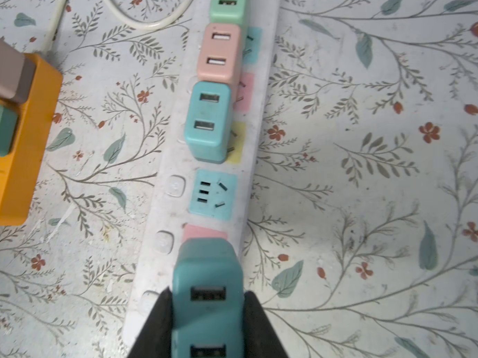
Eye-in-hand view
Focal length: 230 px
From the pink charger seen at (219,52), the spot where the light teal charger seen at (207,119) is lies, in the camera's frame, 0.3 inches to the left, 1.7 inches down and 0.3 inches back.
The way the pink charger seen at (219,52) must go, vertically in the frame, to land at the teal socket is down.
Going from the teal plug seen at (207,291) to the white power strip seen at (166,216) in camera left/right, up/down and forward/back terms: 1.3 inches to the left, 0.2 inches up and 4.1 inches forward.
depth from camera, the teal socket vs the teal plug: farther
